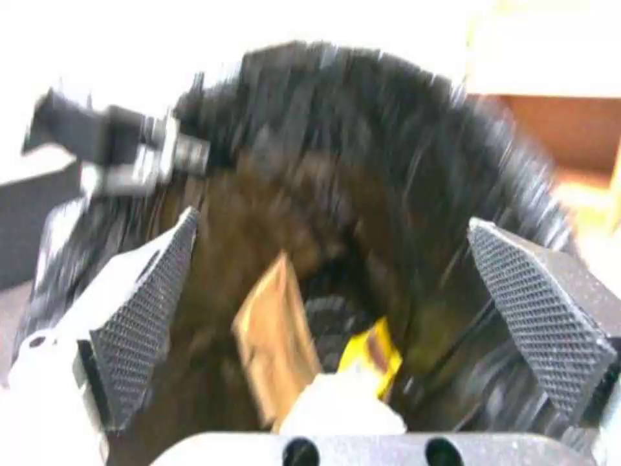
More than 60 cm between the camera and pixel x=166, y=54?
No.
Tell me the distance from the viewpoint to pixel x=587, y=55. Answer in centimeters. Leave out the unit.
70.4
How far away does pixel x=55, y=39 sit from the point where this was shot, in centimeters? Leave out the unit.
39.4
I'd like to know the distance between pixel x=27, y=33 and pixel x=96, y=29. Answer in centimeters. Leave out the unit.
7.3
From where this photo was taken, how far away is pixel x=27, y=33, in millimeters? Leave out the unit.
383
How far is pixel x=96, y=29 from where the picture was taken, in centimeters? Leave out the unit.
42.1
